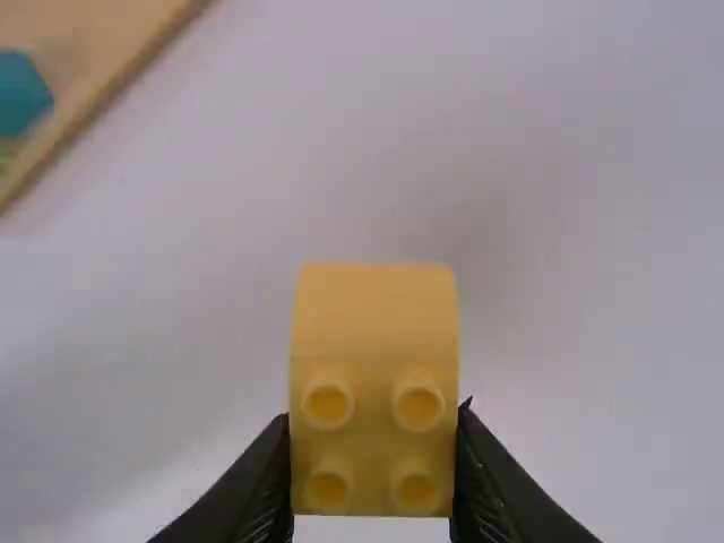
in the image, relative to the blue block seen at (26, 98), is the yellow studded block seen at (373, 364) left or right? right
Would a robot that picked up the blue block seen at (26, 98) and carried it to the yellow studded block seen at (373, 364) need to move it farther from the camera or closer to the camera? closer
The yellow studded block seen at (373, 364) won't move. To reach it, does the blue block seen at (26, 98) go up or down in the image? down
